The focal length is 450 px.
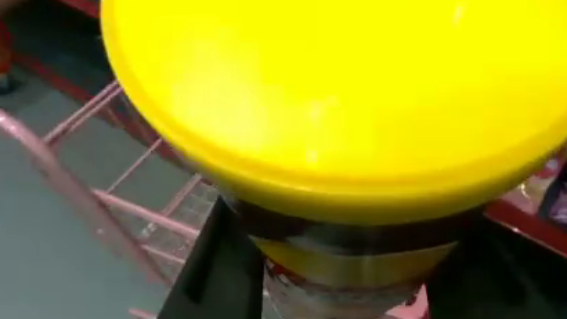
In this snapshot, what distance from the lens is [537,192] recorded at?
737 millimetres

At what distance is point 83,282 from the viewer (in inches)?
48.65

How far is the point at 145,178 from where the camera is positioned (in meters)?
1.460

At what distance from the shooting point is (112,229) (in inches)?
20.62

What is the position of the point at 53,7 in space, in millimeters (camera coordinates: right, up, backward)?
(-974, 642, -1992)

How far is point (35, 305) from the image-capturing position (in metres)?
1.203

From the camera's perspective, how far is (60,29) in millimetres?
1916

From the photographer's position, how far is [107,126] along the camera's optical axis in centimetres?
168.6

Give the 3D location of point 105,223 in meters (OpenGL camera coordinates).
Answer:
(-0.201, -0.073, -0.518)

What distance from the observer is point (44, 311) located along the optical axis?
1191 mm

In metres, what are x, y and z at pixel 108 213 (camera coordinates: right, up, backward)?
(-0.197, -0.062, -0.515)

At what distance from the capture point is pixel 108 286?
47.99 inches
